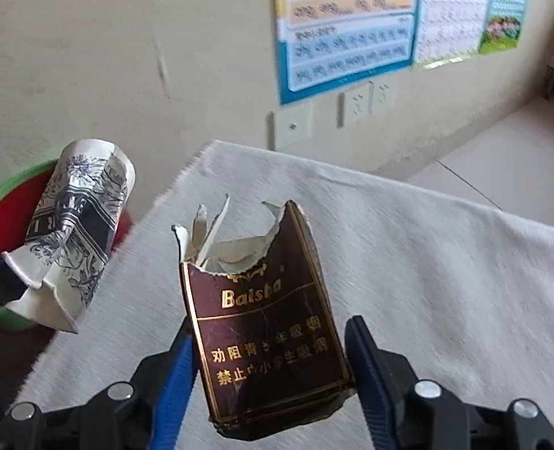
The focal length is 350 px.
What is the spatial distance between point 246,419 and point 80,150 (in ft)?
0.47

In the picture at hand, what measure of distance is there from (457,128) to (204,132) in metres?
0.96

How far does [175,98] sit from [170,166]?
4.76 inches

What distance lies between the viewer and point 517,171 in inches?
42.98

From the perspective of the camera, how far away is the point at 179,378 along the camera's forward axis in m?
0.09

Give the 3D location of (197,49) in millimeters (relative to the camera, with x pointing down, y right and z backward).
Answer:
(-257, -115, -452)

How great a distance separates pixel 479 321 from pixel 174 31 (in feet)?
1.65

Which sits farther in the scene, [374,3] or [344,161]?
[344,161]

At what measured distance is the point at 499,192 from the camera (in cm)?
102.1

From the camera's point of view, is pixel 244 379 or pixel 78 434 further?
pixel 244 379

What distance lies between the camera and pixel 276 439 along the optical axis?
213 mm

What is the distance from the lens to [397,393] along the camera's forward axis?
7.5 centimetres

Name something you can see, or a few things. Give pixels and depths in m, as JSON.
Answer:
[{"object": "wall", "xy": [52, 25], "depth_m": 0.305}, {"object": "torn brown cigarette pack", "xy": [265, 334], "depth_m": 0.115}, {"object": "white towel", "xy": [445, 289], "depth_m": 0.285}]

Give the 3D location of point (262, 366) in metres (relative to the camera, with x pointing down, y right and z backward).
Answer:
(0.047, -0.005, -0.108)

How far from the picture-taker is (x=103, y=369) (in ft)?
0.81

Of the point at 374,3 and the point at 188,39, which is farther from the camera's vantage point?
the point at 374,3

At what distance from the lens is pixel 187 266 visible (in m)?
0.12

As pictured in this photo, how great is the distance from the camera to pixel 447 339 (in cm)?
25.4
